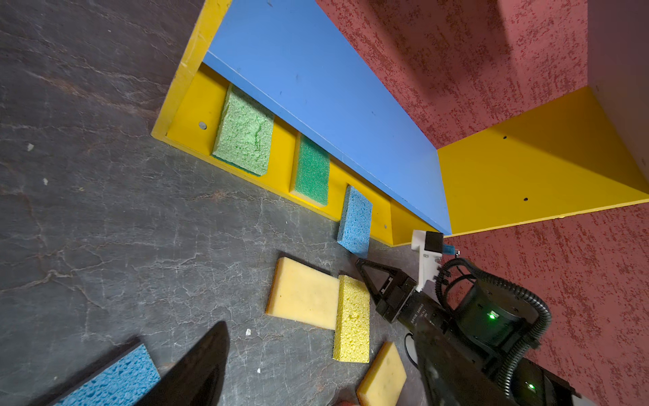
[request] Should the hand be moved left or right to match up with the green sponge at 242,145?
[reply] left
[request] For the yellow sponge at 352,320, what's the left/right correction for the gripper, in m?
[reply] right 0.055 m
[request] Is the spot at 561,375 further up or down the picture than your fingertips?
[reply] down
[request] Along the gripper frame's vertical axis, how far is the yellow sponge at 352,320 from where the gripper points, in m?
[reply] down 0.251 m
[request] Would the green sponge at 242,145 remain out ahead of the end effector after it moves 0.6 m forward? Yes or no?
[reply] no
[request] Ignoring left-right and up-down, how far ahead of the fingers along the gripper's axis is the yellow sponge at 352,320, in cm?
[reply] 19.8 cm
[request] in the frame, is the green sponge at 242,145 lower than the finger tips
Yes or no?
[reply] no
